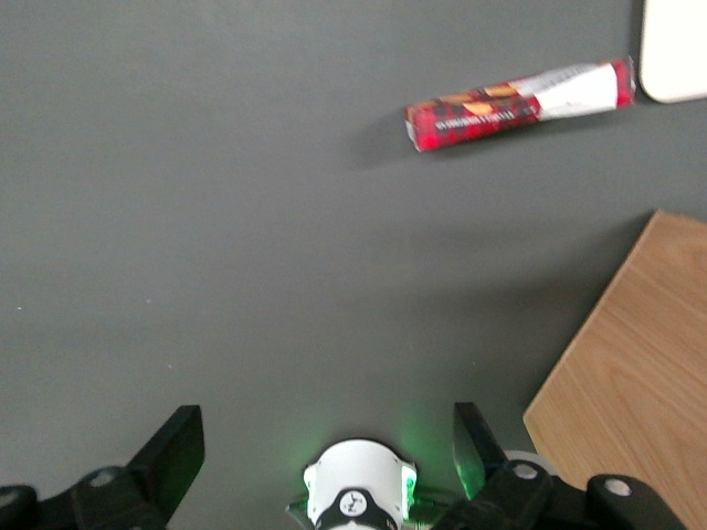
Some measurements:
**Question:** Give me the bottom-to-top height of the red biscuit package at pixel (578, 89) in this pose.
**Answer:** It stands 11.2 centimetres high.

